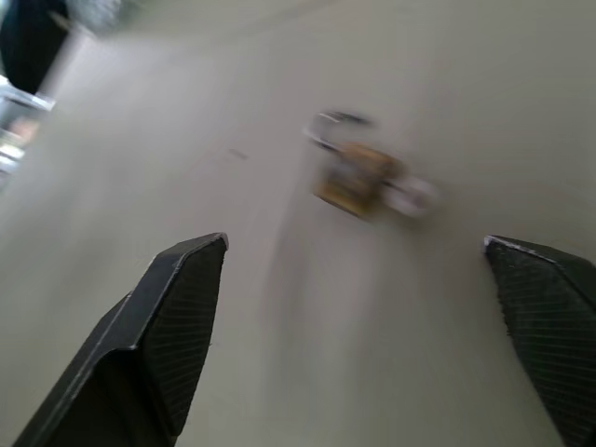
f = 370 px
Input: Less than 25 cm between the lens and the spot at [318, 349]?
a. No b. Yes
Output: b
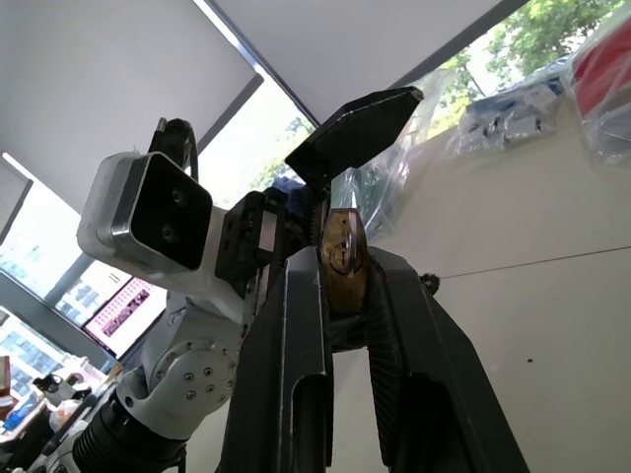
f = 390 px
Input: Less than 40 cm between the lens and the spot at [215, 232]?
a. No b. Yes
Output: b
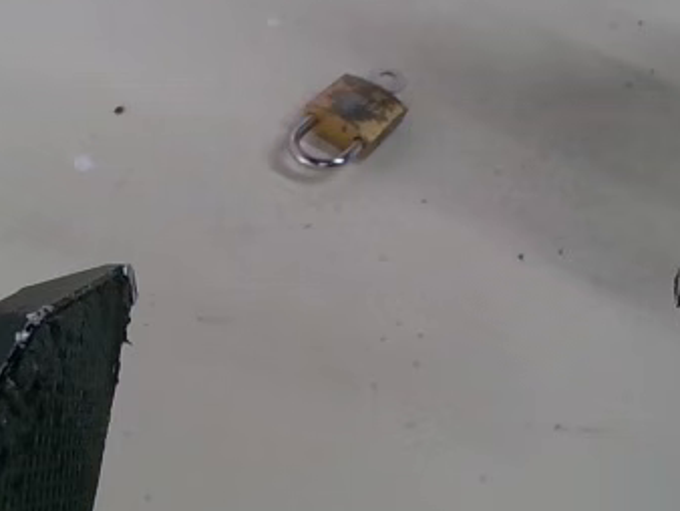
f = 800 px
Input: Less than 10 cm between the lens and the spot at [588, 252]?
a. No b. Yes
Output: a
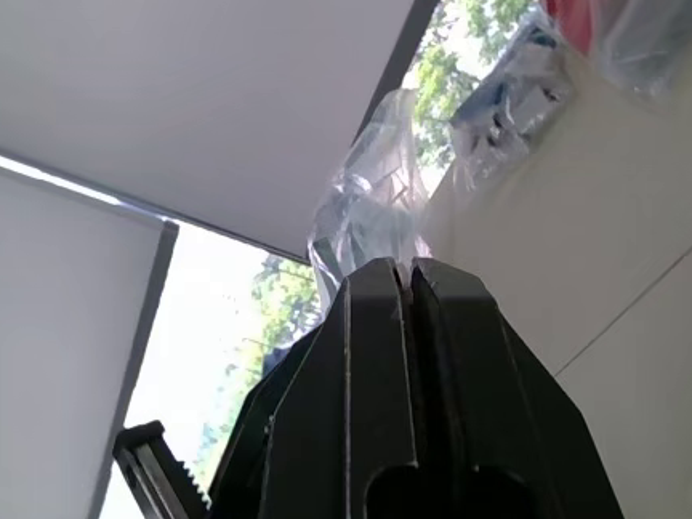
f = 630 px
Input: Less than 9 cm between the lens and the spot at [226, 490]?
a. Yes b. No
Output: b
